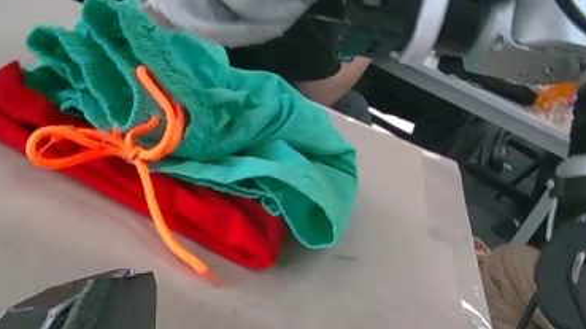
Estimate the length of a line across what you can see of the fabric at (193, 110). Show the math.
Real size ≈ 21.4 cm
Endpoints: (42, 27), (355, 199)
Size in the image = sqrt((355 - 42)^2 + (199 - 27)^2) = 357 px
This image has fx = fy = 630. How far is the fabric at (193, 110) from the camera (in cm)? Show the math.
Depth = focal length * real size / size in the image = 630 * 21.4 / 357 = 37.8 cm
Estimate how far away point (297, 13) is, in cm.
33.0
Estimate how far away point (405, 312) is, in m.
0.38
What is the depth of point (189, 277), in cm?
32.3
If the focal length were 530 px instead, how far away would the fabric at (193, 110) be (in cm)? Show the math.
Depth = focal length * real size / size in the image = 530 * 21.4 / 357 = 31.8 cm
